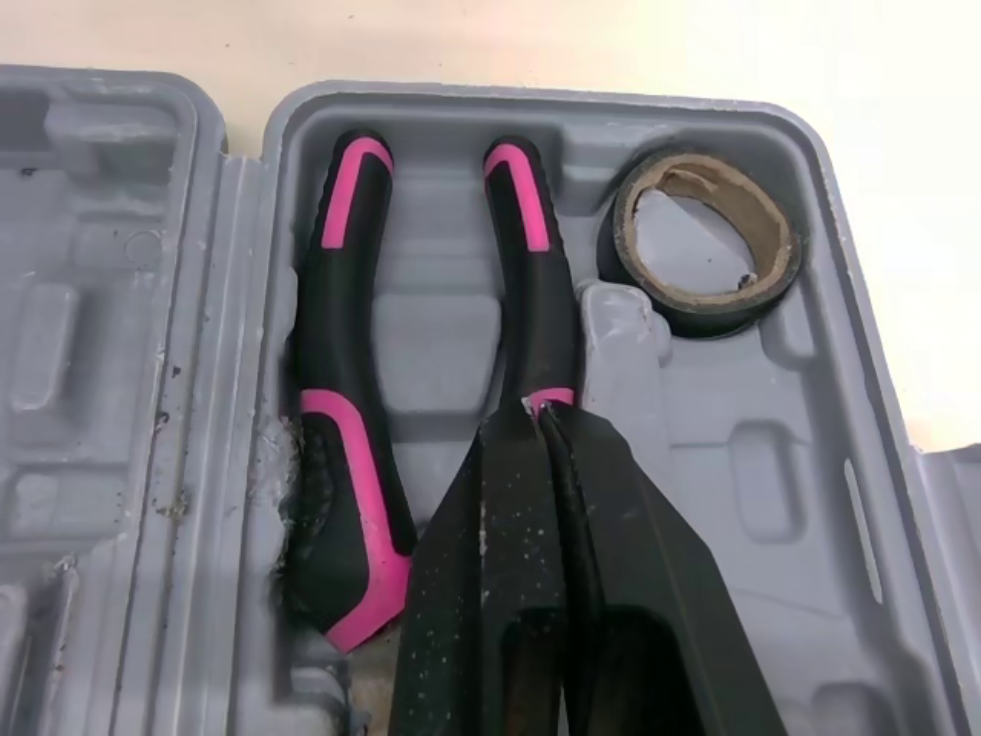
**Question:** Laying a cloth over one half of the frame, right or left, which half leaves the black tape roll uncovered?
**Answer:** Left

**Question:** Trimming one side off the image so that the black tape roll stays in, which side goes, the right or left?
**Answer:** Left

